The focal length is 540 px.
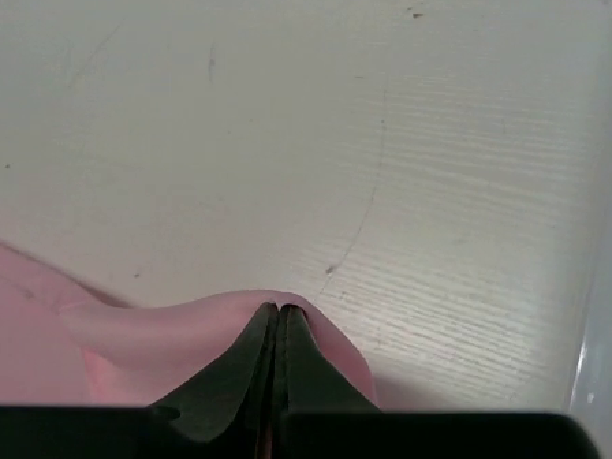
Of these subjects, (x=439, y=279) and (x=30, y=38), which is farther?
(x=30, y=38)

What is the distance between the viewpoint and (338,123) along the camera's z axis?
1.020ft

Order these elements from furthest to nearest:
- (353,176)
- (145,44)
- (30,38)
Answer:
(30,38), (145,44), (353,176)

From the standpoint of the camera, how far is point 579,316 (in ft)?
0.784

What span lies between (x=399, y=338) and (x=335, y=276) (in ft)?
0.154

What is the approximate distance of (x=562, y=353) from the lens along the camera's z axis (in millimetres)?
237

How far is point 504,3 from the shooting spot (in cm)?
29.8

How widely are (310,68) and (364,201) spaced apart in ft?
0.310

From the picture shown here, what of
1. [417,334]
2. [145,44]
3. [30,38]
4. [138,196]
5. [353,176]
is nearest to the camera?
[417,334]

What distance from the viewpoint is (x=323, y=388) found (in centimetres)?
8.6

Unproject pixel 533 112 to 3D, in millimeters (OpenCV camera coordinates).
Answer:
(116, -59, 274)

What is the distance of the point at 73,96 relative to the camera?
392 millimetres

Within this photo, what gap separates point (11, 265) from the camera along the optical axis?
35.7 cm

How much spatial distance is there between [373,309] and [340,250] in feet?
0.120

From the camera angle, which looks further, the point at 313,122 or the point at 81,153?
the point at 81,153

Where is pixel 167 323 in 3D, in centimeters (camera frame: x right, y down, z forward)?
(-7.7, 5.2, 29.6)

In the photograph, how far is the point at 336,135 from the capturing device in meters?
0.309

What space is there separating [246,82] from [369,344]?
182mm

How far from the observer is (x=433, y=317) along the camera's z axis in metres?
0.260

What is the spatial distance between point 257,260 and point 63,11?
0.276m

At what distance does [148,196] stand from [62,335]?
0.100 meters

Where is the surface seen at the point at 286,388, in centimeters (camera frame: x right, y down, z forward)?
(-0.3, 2.6, 8.6)

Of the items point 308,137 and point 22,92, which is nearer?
point 308,137
